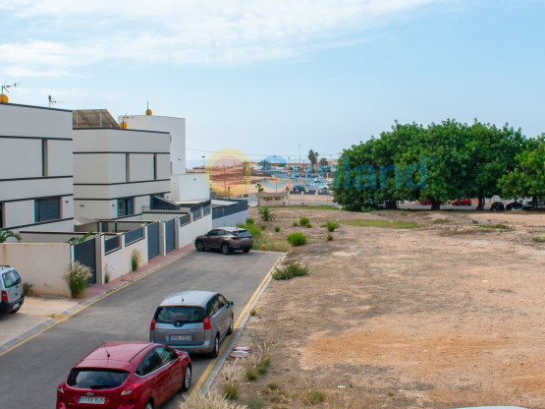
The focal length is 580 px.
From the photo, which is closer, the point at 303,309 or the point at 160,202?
the point at 303,309

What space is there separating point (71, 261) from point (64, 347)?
710 centimetres

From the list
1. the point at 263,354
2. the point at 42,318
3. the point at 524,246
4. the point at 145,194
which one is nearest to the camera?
the point at 263,354

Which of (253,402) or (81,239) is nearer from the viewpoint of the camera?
(253,402)

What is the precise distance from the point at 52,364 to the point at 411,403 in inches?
347

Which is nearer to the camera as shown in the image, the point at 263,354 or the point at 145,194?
the point at 263,354

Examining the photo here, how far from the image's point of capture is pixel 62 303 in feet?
71.9

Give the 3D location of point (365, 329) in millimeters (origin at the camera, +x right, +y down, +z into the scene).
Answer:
(2849, 3792, 17691)

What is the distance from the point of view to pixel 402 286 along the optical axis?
24.5 meters

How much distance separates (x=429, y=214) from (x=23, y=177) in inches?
1940

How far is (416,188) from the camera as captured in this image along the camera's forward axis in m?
74.4

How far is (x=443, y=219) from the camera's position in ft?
200

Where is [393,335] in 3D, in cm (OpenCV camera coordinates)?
(352, 380, 1686)

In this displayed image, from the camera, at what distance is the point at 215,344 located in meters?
15.3

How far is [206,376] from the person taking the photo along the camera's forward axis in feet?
45.6

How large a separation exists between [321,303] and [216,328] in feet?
23.8

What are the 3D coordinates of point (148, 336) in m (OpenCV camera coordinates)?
(-3.46, 3.72, 17.07)

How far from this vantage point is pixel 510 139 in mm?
76160

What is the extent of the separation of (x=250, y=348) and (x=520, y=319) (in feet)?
28.4

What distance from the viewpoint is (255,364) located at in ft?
46.7

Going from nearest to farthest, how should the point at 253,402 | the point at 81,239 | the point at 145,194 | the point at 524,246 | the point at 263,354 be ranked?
1. the point at 253,402
2. the point at 263,354
3. the point at 81,239
4. the point at 524,246
5. the point at 145,194

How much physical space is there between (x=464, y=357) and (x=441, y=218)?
4979cm

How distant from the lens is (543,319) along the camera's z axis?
58.6 ft
